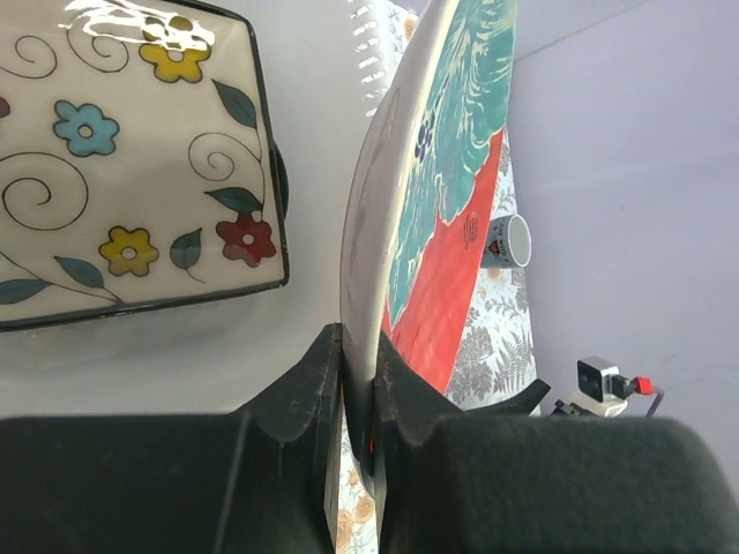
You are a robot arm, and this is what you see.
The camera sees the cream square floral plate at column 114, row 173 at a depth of 11.2 inches.
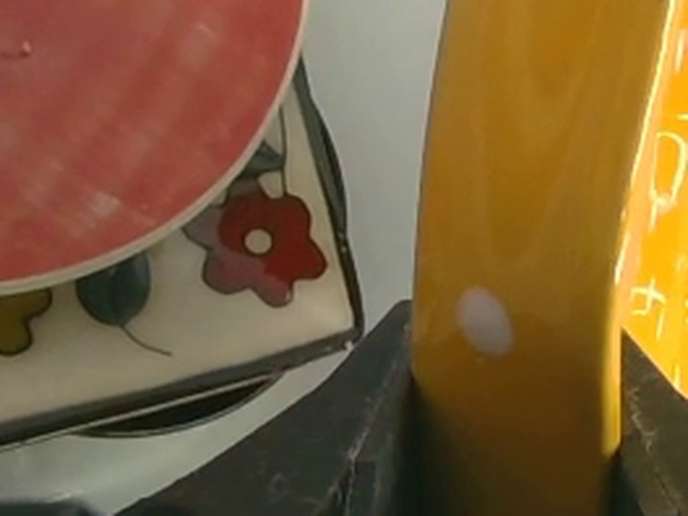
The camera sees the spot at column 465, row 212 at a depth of 3.9 inches.
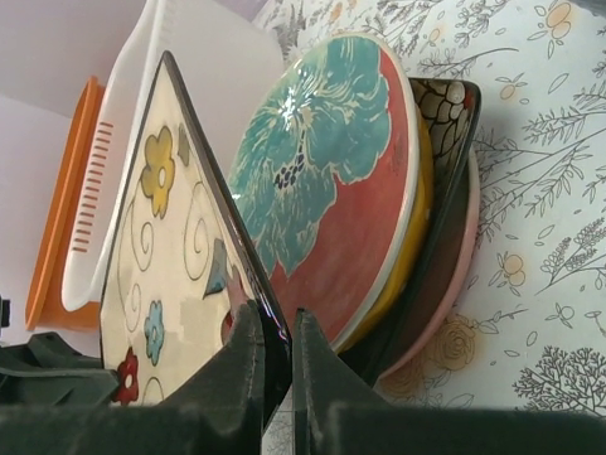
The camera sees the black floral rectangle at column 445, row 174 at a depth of 10.3 inches.
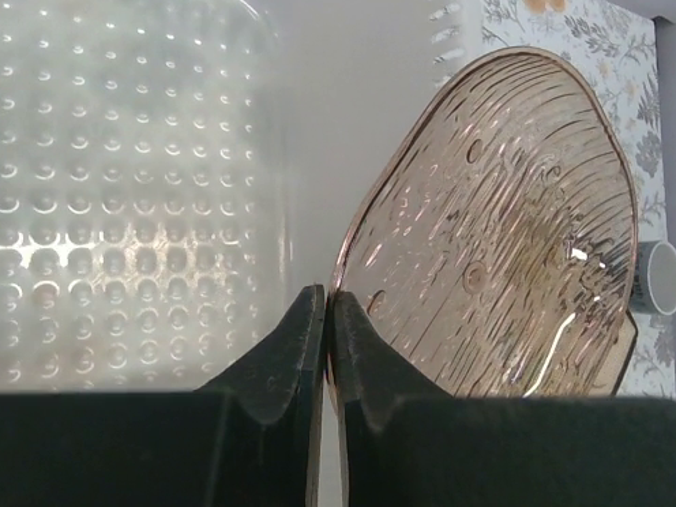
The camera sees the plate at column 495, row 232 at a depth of 7.2 inches.
